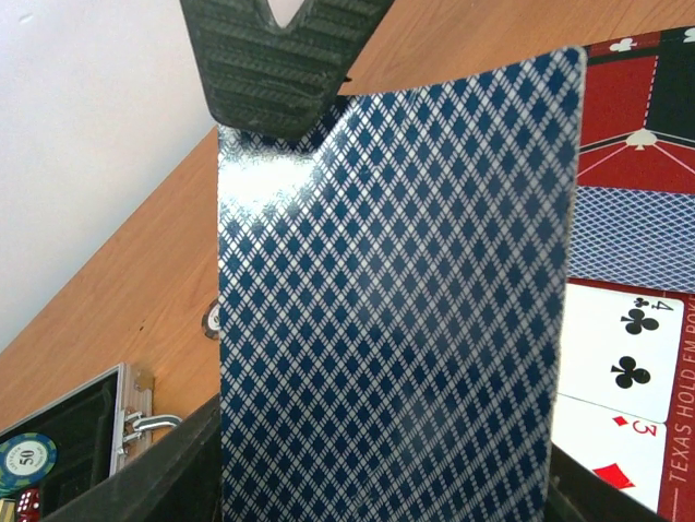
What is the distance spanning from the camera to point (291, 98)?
0.197 feet

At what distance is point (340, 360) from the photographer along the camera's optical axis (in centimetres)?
6.6

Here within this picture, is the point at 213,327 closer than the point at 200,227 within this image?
Yes

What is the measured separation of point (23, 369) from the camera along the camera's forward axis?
445 mm

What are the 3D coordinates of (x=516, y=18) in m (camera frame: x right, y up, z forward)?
(0.152, 0.218, 0.381)

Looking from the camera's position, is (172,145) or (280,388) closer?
(280,388)

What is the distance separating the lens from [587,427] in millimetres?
196

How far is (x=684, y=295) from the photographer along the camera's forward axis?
0.207m

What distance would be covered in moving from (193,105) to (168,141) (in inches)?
2.16

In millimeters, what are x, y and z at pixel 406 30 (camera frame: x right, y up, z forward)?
(63, 246, 454)

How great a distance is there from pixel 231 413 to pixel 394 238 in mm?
39

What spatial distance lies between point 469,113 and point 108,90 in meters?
0.519

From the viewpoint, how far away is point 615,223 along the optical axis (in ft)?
0.784

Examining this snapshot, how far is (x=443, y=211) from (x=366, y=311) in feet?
0.062

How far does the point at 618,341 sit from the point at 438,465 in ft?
0.614

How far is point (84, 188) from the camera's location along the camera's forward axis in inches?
19.21

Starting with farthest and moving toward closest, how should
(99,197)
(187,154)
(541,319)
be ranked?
1. (187,154)
2. (99,197)
3. (541,319)

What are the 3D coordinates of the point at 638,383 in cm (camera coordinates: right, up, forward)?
(13.5, -5.7, 19.6)

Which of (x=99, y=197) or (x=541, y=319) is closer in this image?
(x=541, y=319)

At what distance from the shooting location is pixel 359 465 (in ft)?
0.203

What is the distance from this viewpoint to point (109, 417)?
296mm

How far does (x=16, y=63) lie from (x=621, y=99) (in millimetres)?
522

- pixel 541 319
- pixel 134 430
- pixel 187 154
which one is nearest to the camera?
pixel 541 319
